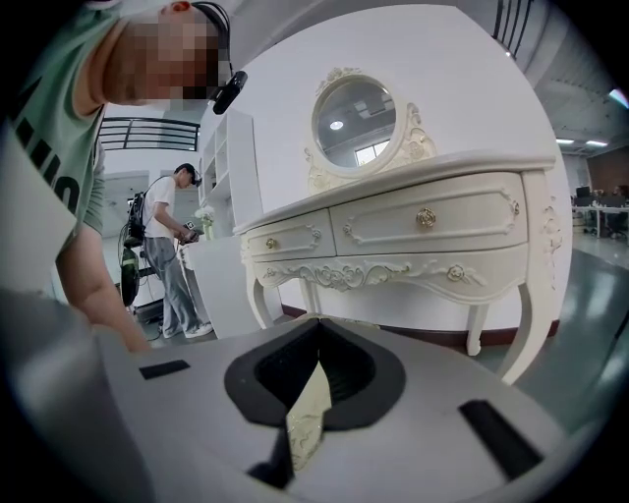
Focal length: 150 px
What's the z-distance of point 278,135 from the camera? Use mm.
Its depth is about 900 mm.
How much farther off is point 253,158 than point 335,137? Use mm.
415 mm farther.
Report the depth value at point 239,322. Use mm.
934 mm or so.
